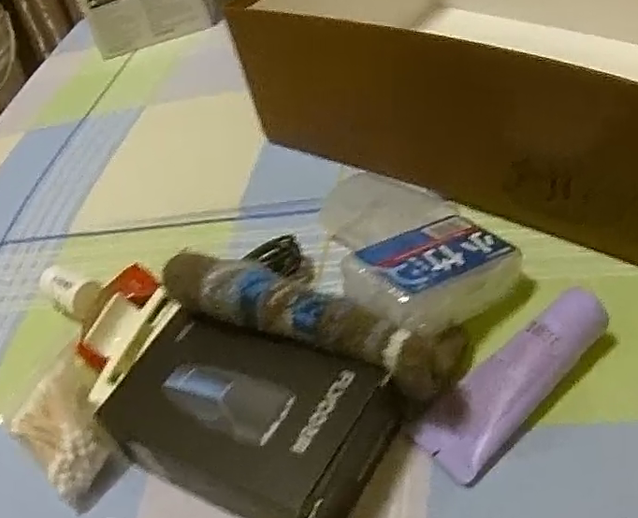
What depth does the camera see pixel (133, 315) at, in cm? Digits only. 39
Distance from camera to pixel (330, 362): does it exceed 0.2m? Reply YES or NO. YES
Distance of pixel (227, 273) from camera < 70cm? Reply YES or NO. YES
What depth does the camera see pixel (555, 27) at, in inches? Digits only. 22
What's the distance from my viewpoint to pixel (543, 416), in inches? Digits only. 12
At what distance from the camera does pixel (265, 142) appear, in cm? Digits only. 54
